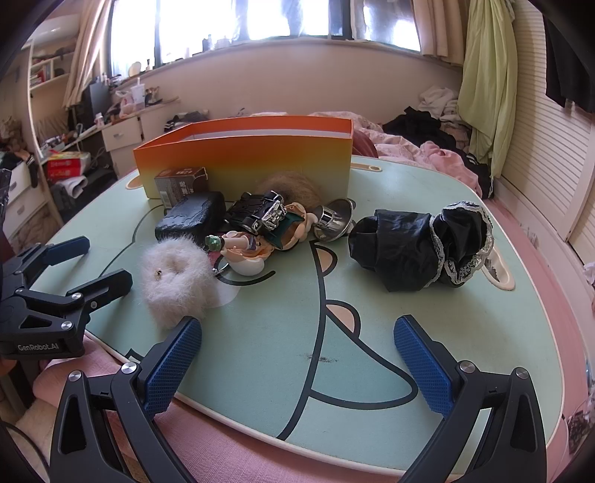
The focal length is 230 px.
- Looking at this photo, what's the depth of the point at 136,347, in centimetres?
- Roughly 11.2 centimetres from the viewpoint.
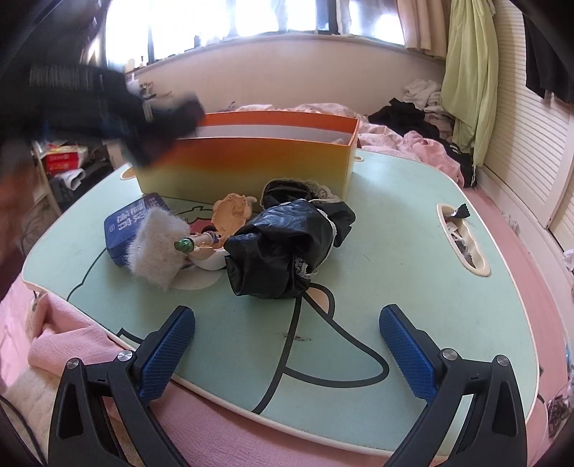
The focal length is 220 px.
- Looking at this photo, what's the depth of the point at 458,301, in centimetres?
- Roughly 12.2 centimetres from the viewpoint.
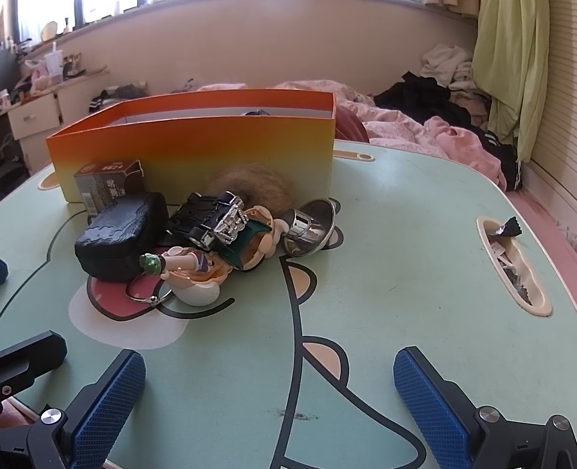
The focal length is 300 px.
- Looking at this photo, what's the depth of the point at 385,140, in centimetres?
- Roughly 55.1 centimetres from the viewpoint.
